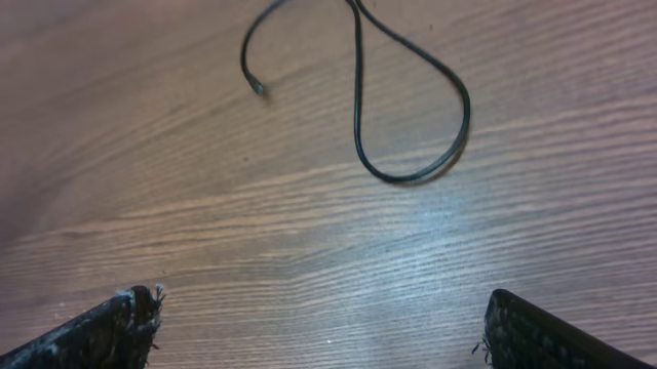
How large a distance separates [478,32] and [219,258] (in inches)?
12.20

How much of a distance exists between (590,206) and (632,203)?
0.076 ft

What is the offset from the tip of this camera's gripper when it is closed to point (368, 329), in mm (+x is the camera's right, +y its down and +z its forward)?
(31, 72, 147)

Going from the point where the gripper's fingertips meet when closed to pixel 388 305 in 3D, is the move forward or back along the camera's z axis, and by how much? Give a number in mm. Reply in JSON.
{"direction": "forward", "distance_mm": 148}

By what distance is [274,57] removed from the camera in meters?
0.36

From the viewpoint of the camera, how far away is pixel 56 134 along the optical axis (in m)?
0.44

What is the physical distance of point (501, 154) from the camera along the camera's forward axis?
0.25m

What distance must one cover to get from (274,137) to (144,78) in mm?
227

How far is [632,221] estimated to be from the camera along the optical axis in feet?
0.70

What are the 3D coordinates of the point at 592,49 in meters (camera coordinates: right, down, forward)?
(0.210, -0.105, 0.260)

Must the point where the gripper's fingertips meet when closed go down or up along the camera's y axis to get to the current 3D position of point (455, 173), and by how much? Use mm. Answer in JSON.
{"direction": "up", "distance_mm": 42}

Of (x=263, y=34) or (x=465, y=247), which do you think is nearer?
(x=465, y=247)

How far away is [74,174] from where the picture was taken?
40.2cm

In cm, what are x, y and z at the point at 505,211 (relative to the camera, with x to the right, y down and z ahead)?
(13.0, 2.1, 24.0)

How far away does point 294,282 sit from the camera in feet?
0.89

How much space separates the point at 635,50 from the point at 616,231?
0.14 meters

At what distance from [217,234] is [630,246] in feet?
1.02

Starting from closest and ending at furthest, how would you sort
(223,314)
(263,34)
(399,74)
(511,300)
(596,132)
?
1. (511,300)
2. (596,132)
3. (223,314)
4. (399,74)
5. (263,34)

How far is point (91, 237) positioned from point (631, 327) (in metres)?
0.47

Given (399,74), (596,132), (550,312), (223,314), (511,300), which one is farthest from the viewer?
(399,74)

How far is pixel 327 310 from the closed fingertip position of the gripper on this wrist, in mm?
172

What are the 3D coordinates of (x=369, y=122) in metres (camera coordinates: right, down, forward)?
(0.039, -0.054, 0.300)

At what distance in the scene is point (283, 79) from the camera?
34.9 cm

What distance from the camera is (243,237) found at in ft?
0.98

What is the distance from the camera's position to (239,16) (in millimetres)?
408

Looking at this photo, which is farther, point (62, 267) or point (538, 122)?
point (62, 267)

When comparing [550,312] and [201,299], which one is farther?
[201,299]
